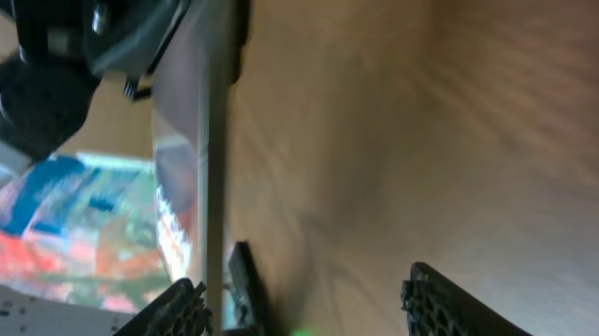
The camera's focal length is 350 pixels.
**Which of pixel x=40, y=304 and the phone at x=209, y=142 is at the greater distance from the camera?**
Farther: pixel x=40, y=304

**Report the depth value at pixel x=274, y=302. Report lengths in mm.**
Around 522 millimeters.

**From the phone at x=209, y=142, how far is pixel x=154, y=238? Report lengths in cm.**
Roughly 109.4 centimeters.

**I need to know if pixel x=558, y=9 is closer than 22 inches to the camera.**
Yes

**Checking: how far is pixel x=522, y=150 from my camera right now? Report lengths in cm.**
About 23.2 centimeters from the camera.

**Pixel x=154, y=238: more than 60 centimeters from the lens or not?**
Yes

